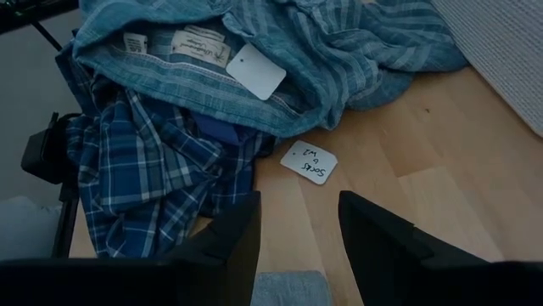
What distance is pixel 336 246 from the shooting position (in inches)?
10.54

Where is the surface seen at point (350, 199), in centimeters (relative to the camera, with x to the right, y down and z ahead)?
(2.8, 1.6, 9.7)

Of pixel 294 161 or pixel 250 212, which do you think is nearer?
pixel 250 212

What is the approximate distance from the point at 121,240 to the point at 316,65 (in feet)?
0.936

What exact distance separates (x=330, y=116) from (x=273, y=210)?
12.5cm

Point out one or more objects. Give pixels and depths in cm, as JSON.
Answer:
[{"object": "white paper tag", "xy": [310, 161], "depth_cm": 33.1}]

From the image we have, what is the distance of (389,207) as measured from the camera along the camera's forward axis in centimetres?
28.0

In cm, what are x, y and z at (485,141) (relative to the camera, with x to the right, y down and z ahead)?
(23.4, -1.5, 29.9)

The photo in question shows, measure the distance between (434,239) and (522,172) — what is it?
289mm

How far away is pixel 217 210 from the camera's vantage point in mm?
292

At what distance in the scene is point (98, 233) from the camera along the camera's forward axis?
0.288 m

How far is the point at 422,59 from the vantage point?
335 mm

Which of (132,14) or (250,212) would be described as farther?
(132,14)

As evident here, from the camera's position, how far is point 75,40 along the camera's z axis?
0.265 metres

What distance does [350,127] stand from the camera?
1.168ft

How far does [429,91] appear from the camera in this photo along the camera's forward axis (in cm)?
36.2

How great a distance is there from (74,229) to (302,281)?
31.3cm

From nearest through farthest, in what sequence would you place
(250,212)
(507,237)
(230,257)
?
1. (230,257)
2. (250,212)
3. (507,237)
